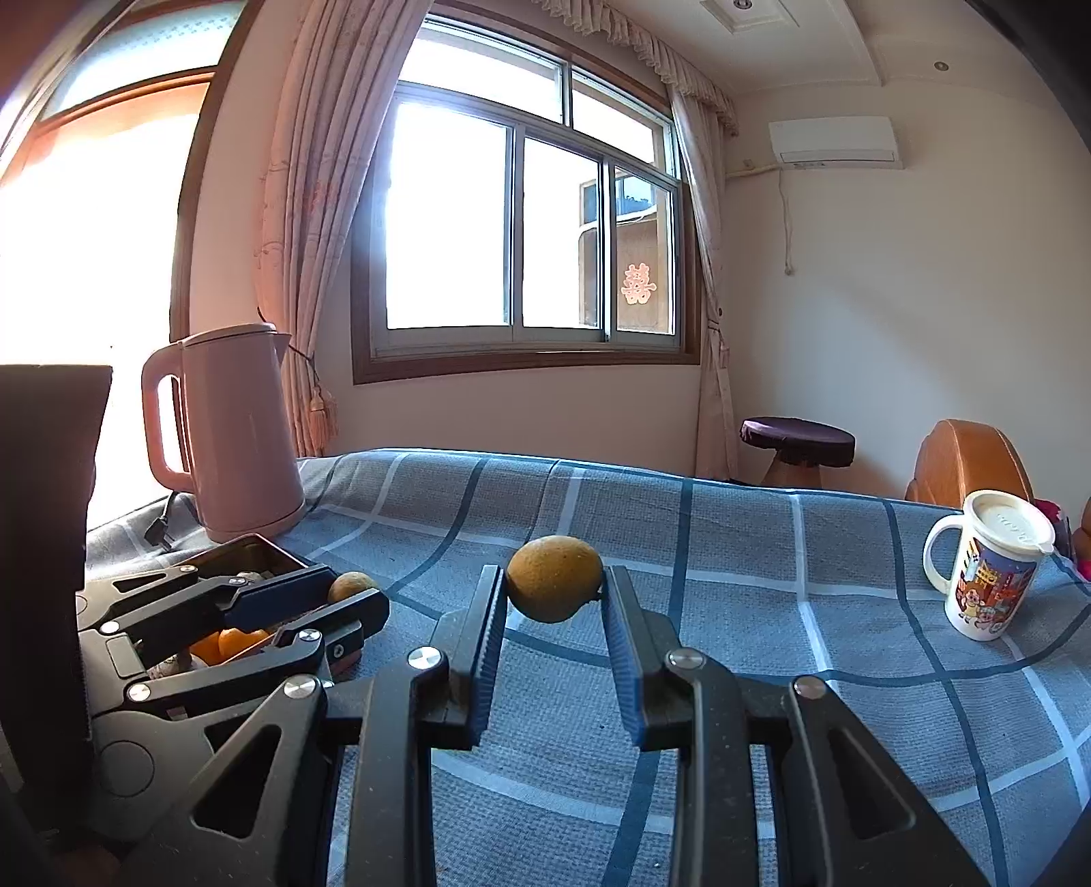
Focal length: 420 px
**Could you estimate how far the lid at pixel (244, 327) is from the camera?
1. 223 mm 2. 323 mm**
2. 323 mm

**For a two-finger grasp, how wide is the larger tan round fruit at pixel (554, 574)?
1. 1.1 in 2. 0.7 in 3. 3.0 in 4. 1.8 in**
1. 1.1 in

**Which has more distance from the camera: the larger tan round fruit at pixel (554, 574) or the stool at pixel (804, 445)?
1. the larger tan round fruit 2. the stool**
2. the stool

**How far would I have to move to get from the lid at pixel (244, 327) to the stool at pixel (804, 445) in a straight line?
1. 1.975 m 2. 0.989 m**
1. 1.975 m

